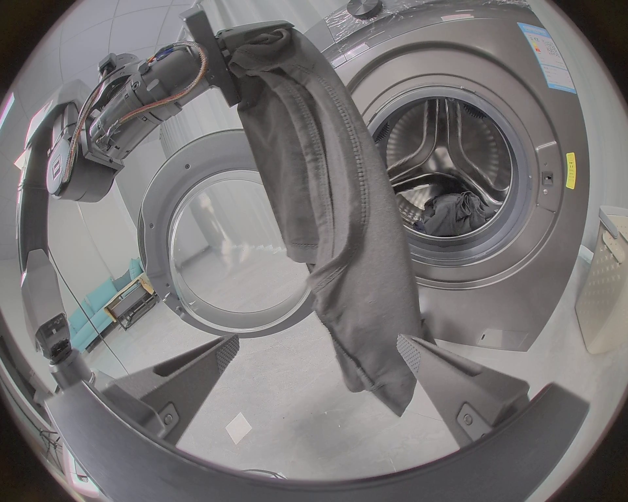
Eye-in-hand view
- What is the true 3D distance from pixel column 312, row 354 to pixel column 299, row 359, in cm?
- Just about 5 cm.
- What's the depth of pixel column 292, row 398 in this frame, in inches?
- The camera is 17 in from pixel column 292, row 398.
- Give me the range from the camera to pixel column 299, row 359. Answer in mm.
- I'd say 560 mm.
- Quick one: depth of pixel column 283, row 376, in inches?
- It's 20 in away.
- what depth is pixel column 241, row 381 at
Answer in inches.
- Close to 21 in.
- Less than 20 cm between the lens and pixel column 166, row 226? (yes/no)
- No
